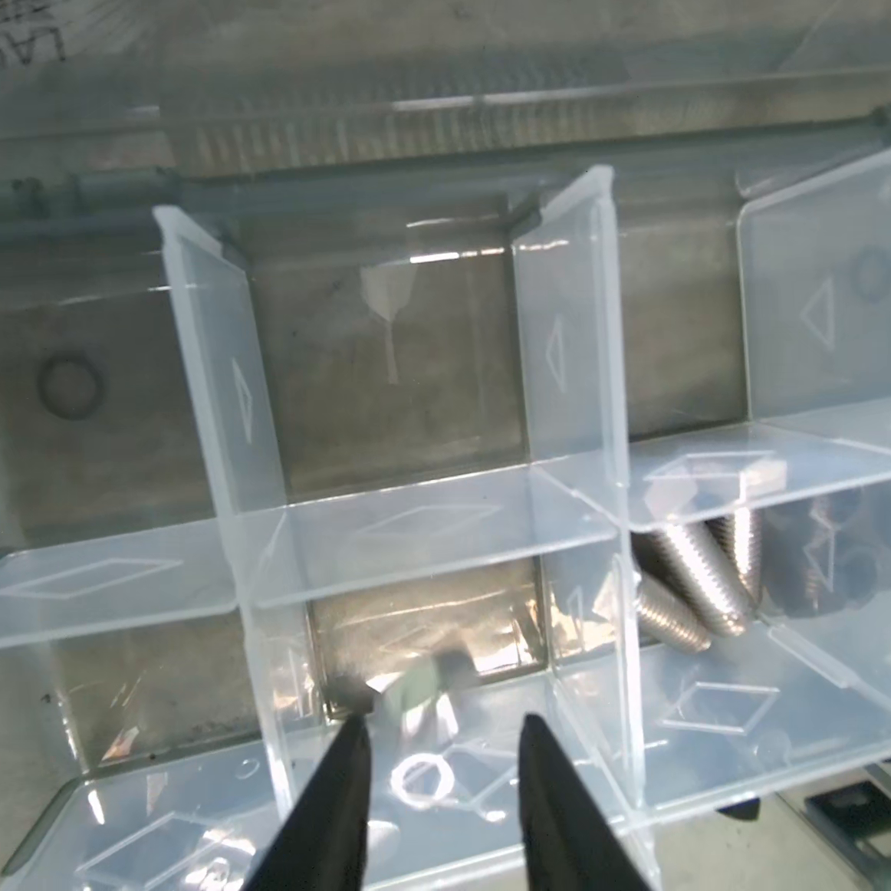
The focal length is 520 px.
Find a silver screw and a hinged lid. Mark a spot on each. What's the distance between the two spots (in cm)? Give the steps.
Silver screw: at (697, 563), depth ≈ 14.5 cm
Hinged lid: at (610, 49), depth ≈ 14.3 cm
Offset across the image ≈ 13.5 cm
Depth offset = 14.5 - 14.3 = 0.2 cm
Total distance = √(offset across the image² + depth offset²) = √(13.5² + 0.2²) = 13.5 cm
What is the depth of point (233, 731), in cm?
15.4
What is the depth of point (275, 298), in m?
0.137
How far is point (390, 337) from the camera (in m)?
0.144
